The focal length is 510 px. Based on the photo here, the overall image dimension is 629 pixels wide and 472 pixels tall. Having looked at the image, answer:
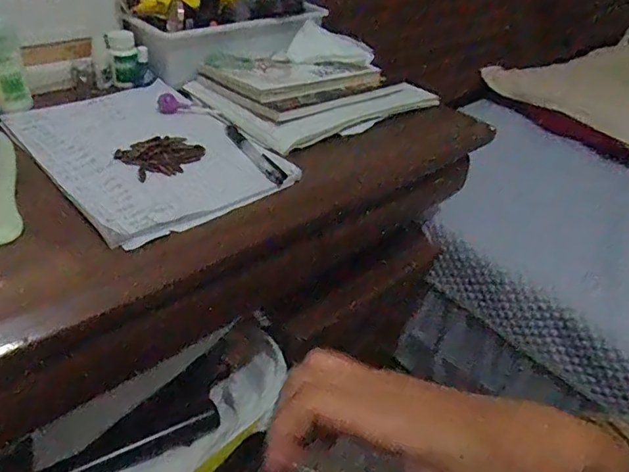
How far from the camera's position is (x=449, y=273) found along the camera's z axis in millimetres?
844

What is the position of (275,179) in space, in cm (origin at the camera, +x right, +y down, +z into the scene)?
(-3.9, -5.7, 51.3)

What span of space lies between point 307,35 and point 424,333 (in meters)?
0.524

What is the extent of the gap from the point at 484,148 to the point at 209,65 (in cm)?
40.5

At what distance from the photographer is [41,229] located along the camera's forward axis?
1.370ft

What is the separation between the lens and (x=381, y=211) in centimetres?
83.5

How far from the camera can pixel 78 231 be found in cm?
42.1

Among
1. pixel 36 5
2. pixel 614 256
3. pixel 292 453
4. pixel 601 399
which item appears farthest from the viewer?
pixel 614 256

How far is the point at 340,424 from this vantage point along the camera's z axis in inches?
9.03

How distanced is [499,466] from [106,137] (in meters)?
0.503

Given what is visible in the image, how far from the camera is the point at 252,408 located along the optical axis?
652 mm

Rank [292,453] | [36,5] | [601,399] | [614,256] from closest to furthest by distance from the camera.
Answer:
1. [292,453]
2. [36,5]
3. [601,399]
4. [614,256]

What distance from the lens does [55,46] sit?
62.9 centimetres

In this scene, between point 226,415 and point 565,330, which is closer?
point 226,415

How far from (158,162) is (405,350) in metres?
0.581

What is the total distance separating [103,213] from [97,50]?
1.069 ft

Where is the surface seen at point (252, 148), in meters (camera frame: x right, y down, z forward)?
(-0.069, -0.097, 0.560)

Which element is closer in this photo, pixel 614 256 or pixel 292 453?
pixel 292 453

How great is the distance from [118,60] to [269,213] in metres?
0.341

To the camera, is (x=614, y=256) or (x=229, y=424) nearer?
(x=229, y=424)

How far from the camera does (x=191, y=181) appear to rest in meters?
0.501

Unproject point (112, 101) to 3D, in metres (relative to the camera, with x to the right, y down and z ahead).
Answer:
(-0.264, -0.176, 0.650)

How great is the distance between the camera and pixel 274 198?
505 mm
